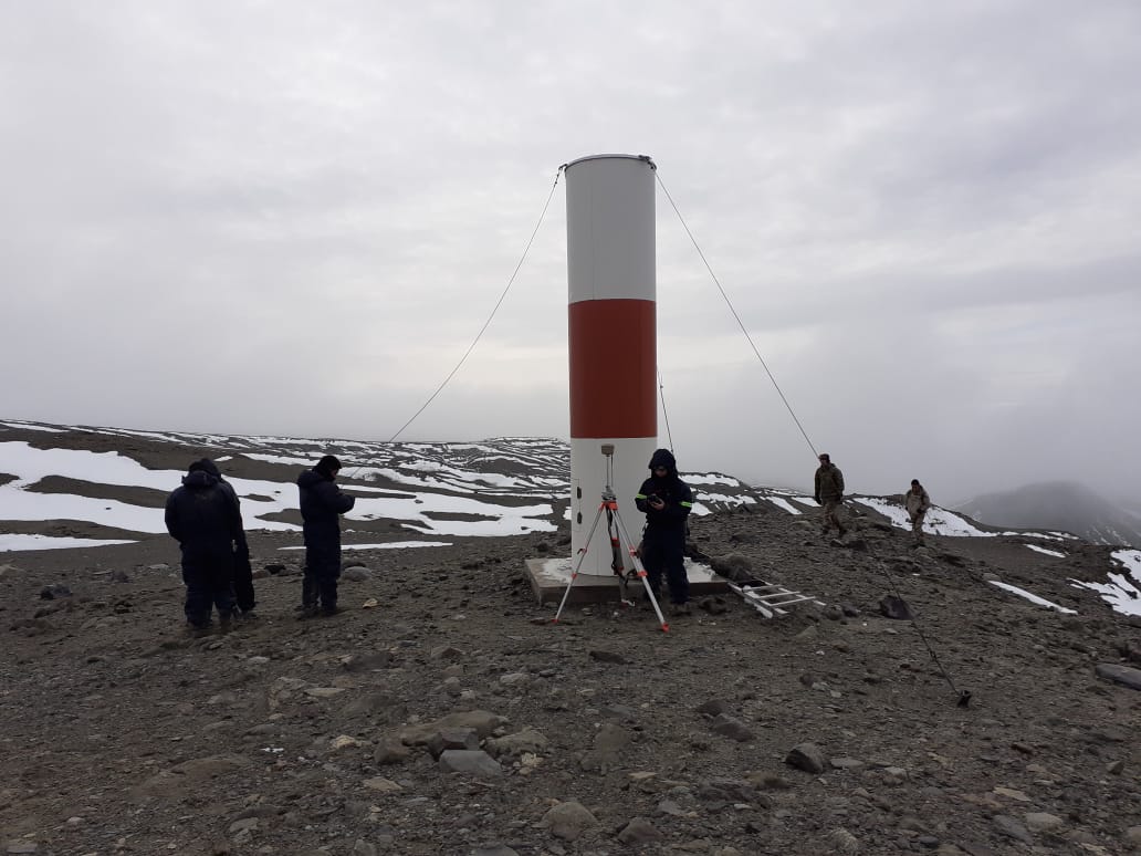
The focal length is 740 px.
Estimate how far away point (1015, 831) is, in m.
4.77
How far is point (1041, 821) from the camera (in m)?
4.89
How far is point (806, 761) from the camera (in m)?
5.60
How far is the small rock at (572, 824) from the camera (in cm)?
475.4
